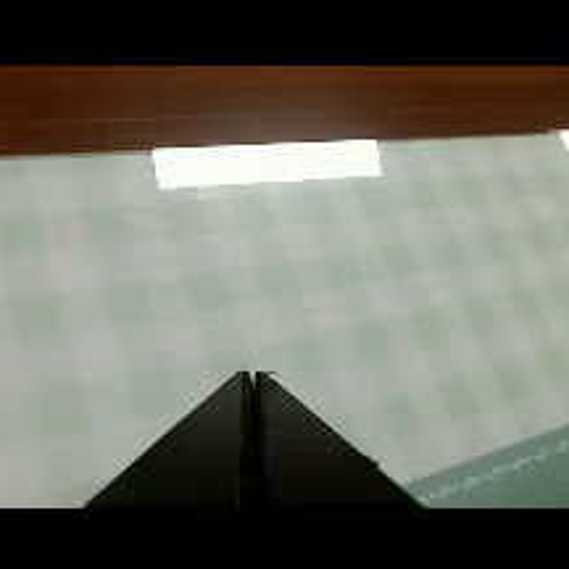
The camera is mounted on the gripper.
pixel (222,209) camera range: 25 in
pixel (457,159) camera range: 32 in
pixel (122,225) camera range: 23 in
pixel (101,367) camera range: 20 in
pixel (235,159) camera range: 27 in
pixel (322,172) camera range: 28 in
